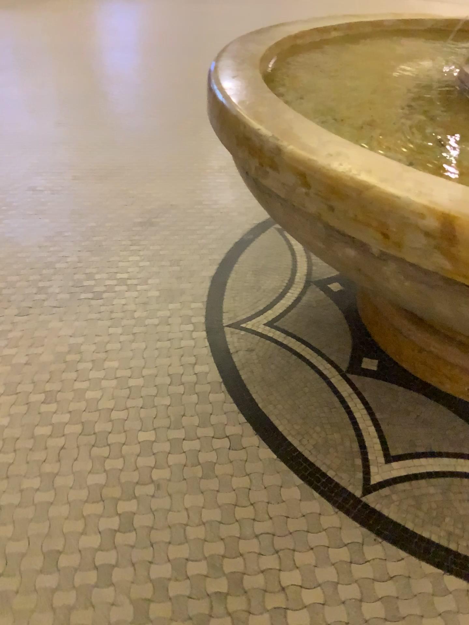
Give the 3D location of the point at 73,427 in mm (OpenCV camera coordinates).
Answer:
(-434, 329, 1398)

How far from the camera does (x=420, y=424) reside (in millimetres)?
1453

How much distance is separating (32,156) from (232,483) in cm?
224

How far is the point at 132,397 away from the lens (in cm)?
149

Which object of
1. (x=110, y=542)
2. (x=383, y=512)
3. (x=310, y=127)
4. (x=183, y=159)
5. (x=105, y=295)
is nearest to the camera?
(x=310, y=127)

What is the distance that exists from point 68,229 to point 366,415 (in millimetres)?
1460

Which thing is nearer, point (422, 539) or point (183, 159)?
point (422, 539)

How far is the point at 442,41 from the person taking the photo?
202 cm

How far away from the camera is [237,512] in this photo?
1226 mm

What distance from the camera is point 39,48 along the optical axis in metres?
4.45

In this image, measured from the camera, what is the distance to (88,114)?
3334 mm

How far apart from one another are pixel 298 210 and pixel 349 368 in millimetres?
774

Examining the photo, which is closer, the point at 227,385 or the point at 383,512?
the point at 383,512

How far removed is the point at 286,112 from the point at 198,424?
837mm

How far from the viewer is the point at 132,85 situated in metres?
3.82

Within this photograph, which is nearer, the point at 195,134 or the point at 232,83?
the point at 232,83

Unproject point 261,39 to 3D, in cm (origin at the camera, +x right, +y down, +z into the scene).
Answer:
(9, -82, 159)

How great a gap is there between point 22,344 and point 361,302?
1145mm

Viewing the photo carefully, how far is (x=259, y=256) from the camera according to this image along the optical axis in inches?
82.3

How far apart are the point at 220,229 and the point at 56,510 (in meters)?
1.37

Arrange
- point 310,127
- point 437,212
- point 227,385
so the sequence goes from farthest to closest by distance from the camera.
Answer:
1. point 227,385
2. point 310,127
3. point 437,212

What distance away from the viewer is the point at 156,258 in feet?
6.75

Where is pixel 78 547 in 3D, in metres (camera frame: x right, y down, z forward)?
(-0.34, 0.54, 1.15)
